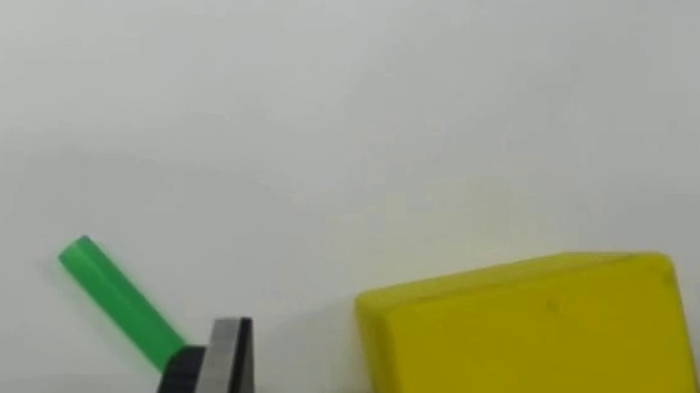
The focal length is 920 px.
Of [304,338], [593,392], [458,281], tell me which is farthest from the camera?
[304,338]

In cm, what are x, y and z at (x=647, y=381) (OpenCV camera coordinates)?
(5.0, 3.1, 15.3)

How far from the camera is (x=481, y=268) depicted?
200 mm

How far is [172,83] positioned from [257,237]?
1.51 inches

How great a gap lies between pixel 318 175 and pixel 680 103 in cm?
8.2

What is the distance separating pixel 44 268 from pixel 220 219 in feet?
0.13

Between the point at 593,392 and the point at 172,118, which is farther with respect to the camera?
the point at 172,118

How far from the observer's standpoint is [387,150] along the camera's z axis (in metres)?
0.20

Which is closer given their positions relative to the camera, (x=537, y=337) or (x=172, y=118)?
(x=537, y=337)

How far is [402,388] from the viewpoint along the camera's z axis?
6.00 inches

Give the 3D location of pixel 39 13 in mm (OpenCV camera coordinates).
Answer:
(-67, -40, 202)

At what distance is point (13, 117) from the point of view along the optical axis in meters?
0.20

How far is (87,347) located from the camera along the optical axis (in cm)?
19.8

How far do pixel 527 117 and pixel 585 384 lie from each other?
0.239 ft

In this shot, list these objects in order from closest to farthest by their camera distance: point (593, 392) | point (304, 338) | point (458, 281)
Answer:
point (593, 392) → point (458, 281) → point (304, 338)

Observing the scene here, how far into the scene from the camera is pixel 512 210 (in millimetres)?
205

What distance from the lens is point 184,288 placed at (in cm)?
20.0

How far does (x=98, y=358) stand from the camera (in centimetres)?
19.8

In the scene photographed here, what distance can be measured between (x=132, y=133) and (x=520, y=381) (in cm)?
10.1

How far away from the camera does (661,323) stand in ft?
0.51

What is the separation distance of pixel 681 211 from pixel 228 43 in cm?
10.7

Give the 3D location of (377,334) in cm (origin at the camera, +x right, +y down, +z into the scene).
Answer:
(0.5, 2.4, 15.6)

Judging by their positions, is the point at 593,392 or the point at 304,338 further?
the point at 304,338
